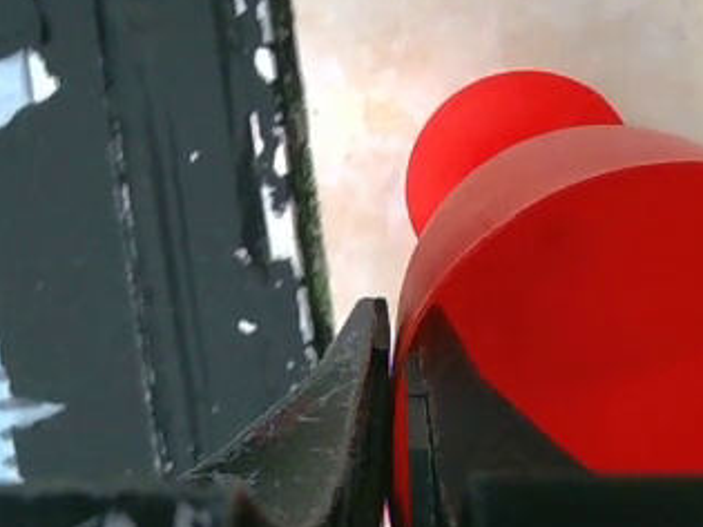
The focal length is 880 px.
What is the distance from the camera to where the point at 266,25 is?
30.9cm

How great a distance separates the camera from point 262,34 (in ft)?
1.02

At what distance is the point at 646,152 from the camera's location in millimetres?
126

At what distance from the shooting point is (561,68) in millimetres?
300

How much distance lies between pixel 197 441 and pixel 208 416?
0.01 meters

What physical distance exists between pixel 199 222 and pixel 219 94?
0.152 feet

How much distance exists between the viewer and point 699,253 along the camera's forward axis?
15.2cm

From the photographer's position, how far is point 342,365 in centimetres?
10.9

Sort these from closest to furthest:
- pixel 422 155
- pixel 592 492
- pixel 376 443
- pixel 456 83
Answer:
pixel 592 492, pixel 376 443, pixel 422 155, pixel 456 83

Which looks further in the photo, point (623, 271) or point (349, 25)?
point (349, 25)

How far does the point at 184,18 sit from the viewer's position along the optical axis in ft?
1.02

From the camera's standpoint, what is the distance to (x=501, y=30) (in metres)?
0.30

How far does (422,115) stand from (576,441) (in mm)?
170

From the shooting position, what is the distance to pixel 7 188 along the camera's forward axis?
32.4 cm

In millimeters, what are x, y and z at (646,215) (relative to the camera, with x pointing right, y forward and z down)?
(53, 153, -9)

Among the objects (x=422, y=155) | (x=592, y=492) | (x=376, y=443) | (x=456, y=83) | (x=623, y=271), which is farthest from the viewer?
(x=456, y=83)

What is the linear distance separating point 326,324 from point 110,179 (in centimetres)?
9.3

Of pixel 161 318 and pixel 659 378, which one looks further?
pixel 161 318

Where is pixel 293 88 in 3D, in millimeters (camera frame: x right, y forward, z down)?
(-20, 312, -63)

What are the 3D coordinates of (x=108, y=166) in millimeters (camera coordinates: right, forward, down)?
(-86, 319, -35)

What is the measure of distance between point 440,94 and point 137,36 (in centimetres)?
11.0

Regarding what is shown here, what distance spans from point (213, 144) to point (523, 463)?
253 mm

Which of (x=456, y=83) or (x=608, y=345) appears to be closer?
(x=608, y=345)
